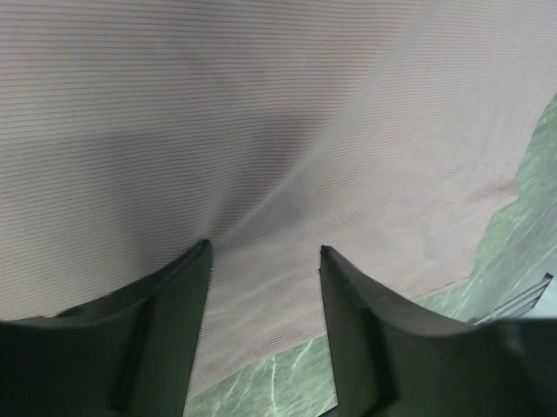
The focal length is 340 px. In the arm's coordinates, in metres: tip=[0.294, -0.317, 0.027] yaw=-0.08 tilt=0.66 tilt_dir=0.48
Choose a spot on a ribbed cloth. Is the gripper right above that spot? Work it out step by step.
Ribbed cloth: at (275, 130)
Where the gripper would land: (246, 233)
Offset right in the picture ~ 0.014 m
Offset up in the picture ~ 0.047 m
Picture right, in the arm's axes = (cos(yaw), sin(yaw)) = (cos(-0.08), sin(-0.08)) = (0.997, -0.080)
Picture up, in the arm's axes = (-sin(yaw), cos(yaw)) = (0.080, 0.997)
Move = offset right * picture right + offset up * picture up = 0.014 * (0.997, -0.080) + 0.047 * (0.080, 0.997) = (0.018, 0.046) m
New position = tip + move = (0.294, -0.317) + (0.018, 0.046) = (0.312, -0.271) m
Distance to move = sqrt(0.018**2 + 0.046**2) = 0.049 m
Lined up (within 0.02 m)? 0.049 >= 0.02, so no
